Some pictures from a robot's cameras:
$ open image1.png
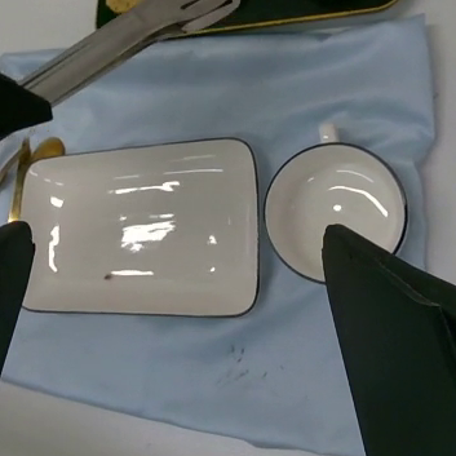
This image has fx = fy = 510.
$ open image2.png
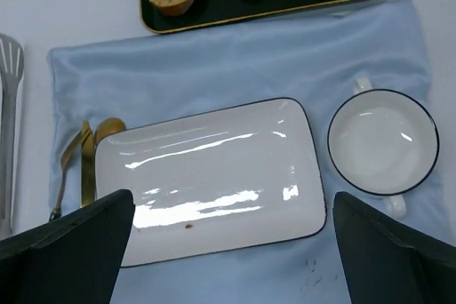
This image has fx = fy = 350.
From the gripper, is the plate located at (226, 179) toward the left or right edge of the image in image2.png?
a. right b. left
b
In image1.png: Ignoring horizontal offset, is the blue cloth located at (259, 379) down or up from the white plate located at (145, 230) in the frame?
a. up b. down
b
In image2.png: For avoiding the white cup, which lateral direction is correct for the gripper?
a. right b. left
b
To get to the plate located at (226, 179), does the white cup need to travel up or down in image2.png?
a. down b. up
a
